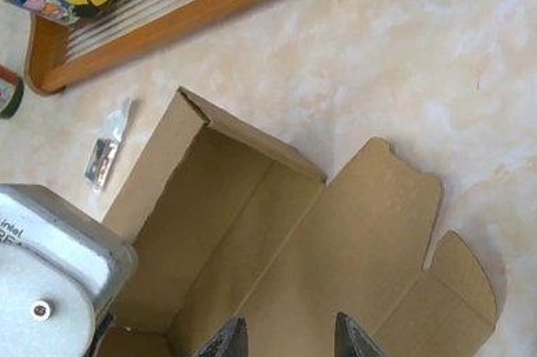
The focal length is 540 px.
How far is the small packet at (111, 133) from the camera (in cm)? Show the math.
True size ~ 8.9 cm
Opposite edges: (91, 186), (125, 99)
Apparent size = sqrt((125 - 91)**2 + (186 - 99)**2) = 93 px
Distance = focal length * true size / apparent size = 540 * 8.9 / 93 = 51.7 cm
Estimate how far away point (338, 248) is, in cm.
33.7
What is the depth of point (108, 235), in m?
0.161
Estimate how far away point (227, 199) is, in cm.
37.7
